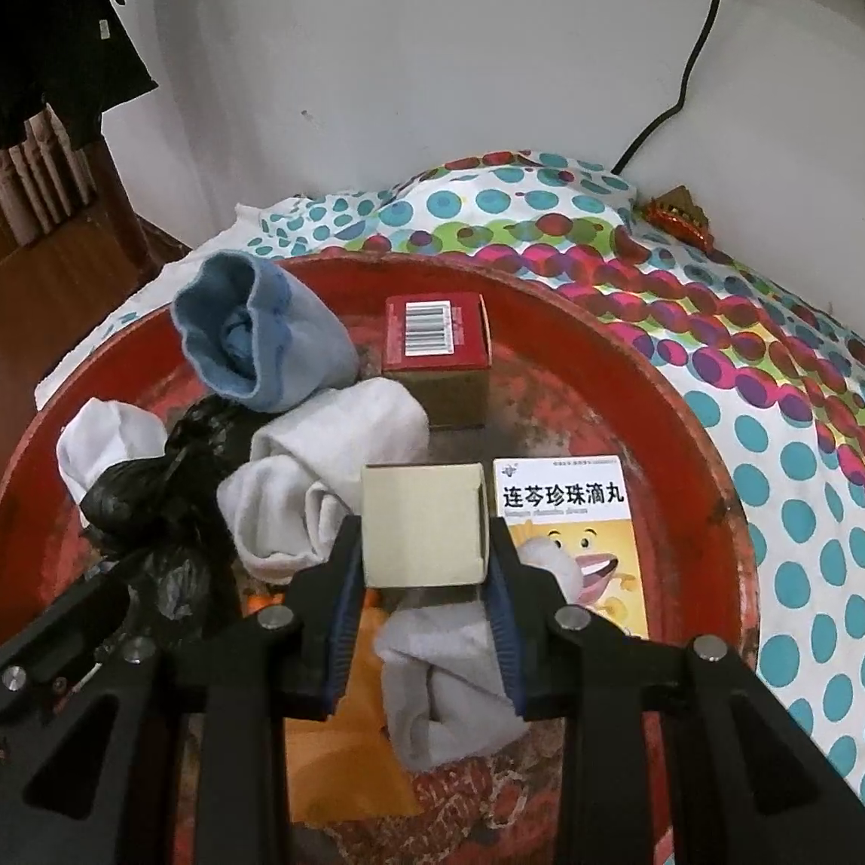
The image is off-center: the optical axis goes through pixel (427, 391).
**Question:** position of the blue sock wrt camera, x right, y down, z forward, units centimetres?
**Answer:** (-5.3, -2.1, 14.8)

